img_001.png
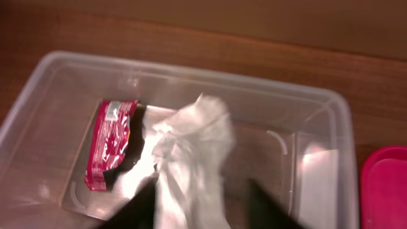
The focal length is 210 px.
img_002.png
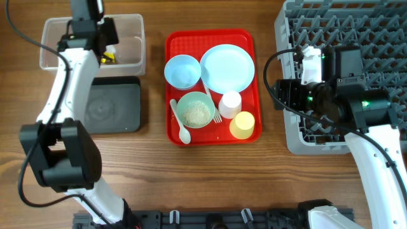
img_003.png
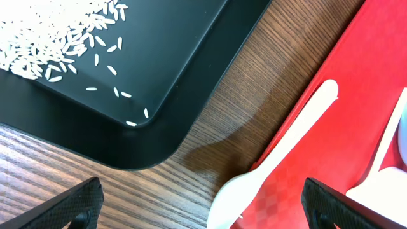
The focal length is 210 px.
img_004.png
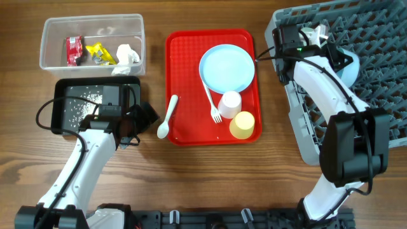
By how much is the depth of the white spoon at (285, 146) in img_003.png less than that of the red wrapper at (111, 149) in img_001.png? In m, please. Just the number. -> 0.076
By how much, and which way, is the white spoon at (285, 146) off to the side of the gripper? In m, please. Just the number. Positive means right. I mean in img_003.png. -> 0.071
